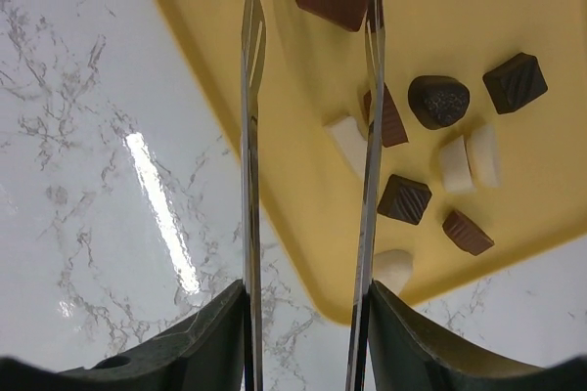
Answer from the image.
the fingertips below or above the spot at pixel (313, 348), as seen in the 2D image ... Above.
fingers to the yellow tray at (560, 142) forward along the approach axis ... 122 mm.
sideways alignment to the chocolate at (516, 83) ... 119 mm right.
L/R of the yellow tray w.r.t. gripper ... Right.
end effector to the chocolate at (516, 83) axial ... 123 mm.
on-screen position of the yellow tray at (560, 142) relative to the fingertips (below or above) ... Above.
